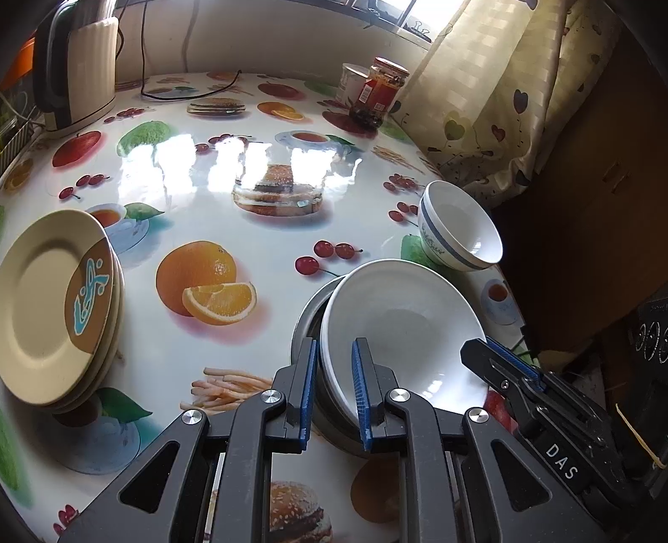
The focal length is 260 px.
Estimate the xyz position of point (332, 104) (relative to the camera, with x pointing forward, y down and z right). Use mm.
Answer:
(446, -339, -2)

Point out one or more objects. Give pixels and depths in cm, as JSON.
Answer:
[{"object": "table", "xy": [266, 234], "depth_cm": 22.0}, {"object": "paper cup", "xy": [353, 84], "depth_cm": 40.3}]

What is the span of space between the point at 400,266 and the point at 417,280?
1.6 cm

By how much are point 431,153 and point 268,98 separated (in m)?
0.407

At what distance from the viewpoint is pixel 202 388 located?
138 millimetres

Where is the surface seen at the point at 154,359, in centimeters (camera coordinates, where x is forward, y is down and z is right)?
(13.4, 5.7, -11.9)

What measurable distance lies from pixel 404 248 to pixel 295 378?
0.716 feet

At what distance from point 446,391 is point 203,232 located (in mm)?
219

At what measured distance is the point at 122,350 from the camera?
0.126m

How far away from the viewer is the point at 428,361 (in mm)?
153

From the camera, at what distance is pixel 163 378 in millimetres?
131

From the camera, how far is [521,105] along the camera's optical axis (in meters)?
0.398

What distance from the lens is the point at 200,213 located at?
205 mm

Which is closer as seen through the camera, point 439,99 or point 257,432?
point 257,432

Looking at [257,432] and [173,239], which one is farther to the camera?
[173,239]

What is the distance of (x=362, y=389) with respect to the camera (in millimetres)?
80

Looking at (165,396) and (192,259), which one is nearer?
(165,396)

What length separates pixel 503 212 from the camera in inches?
32.37
